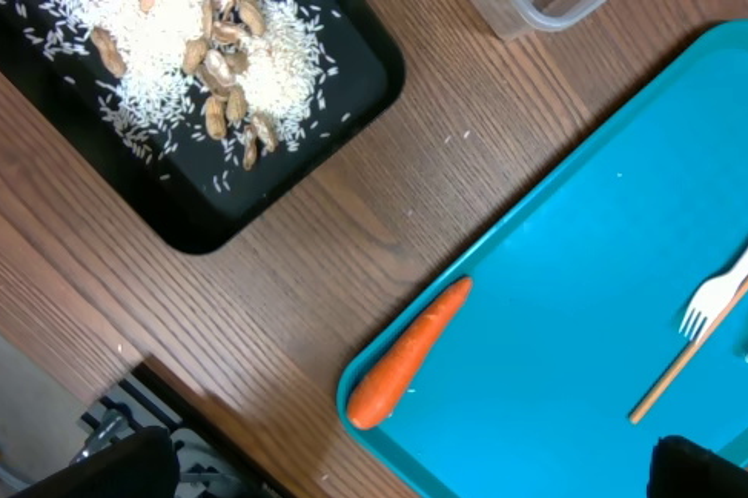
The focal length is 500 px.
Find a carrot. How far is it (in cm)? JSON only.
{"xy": [384, 385], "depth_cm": 35.9}
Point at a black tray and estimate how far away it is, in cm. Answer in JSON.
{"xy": [195, 215], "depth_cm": 34.2}
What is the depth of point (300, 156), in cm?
33.6
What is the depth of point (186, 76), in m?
0.313
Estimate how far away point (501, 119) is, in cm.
34.1
